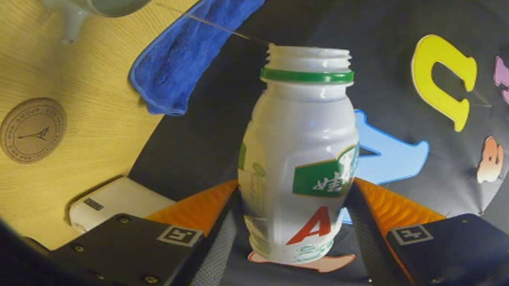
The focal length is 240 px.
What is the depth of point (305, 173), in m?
0.10
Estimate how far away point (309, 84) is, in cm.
9.5
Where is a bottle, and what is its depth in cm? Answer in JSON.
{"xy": [297, 160], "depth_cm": 9.7}
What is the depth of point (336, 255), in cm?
44.8
